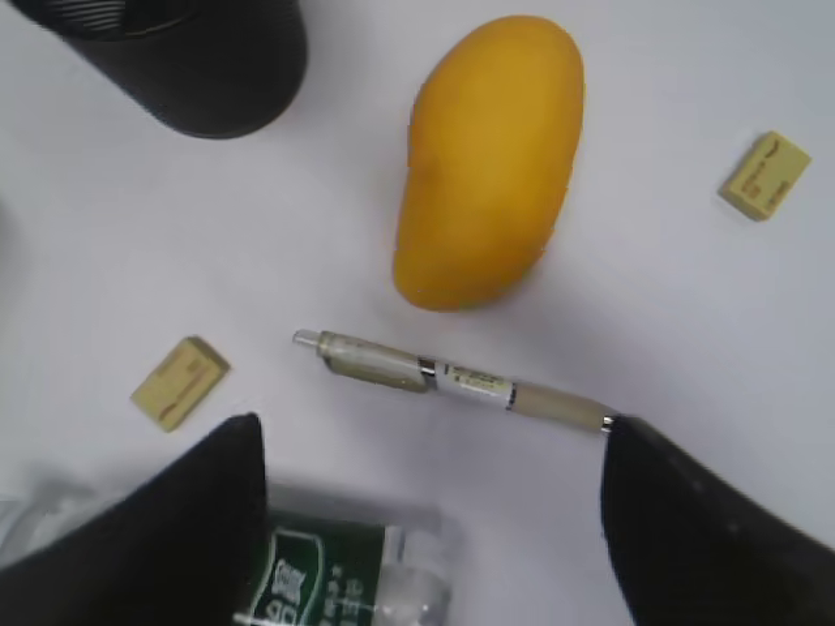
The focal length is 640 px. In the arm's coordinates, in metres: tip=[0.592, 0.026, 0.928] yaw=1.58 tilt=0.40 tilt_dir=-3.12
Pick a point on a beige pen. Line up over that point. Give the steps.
Beige pen: at (450, 378)
Spot straight below the gripper: (426, 379)
Gap right in the image ≈ 0.010 m
Gap up in the image ≈ 0.000 m
Image right, in the arm's axes = (cos(yaw), sin(yaw)) = (cos(1.58), sin(1.58)) = (-0.009, 1.000)
Image up, in the arm's axes = (-sin(yaw), cos(yaw)) = (-1.000, -0.009)
Move = gap right × image right + gap up × image up = 0.010 × (-0.009, 1.000) + 0.000 × (-1.000, -0.009) = (0.000, 0.010) m
Goal = tip + move = (0.592, 0.026) + (0.000, 0.010) = (0.592, 0.036) m
Distance to move = √(0.000² + 0.010²) = 0.010 m
Already lined up (within 0.02 m)? 0.010 < 0.02, so yes
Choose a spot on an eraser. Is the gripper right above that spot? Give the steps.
Eraser: at (180, 381)
Spot straight below the gripper: (426, 379)
Gap right in the image ≈ -0.096 m
Gap up in the image ≈ 0.000 m
Image right, in the arm's axes = (cos(yaw), sin(yaw)) = (cos(1.58), sin(1.58)) = (-0.009, 1.000)
Image up, in the arm's axes = (-sin(yaw), cos(yaw)) = (-1.000, -0.009)
Move = gap right × image right + gap up × image up = -0.096 × (-0.009, 1.000) + 0.000 × (-1.000, -0.009) = (0.001, -0.096) m
Goal = tip + move = (0.592, 0.026) + (0.001, -0.096) = (0.593, -0.070) m
Distance to move = √(0.001² + (-0.096)²) = 0.096 m
Lined up (within 0.02 m)? 0.096 ≥ 0.02, so no
